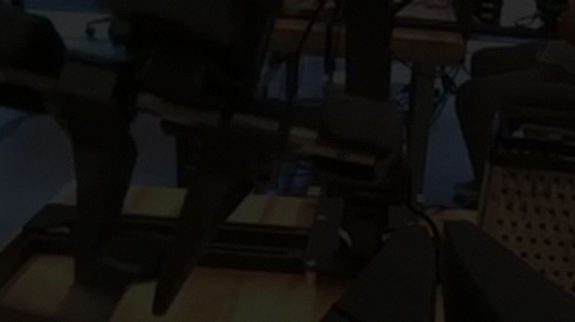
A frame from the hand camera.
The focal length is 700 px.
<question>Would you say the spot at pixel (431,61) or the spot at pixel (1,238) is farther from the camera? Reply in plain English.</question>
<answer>The farther one is the spot at pixel (1,238).</answer>
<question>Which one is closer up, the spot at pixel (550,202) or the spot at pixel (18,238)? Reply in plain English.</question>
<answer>It's the spot at pixel (550,202).</answer>
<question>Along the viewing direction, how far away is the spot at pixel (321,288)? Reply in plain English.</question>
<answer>Maybe 747 mm.</answer>
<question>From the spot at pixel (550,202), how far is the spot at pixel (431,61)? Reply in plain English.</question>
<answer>roughly 1299 mm</answer>
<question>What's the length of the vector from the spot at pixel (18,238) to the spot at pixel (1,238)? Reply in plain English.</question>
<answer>It's about 1941 mm.</answer>
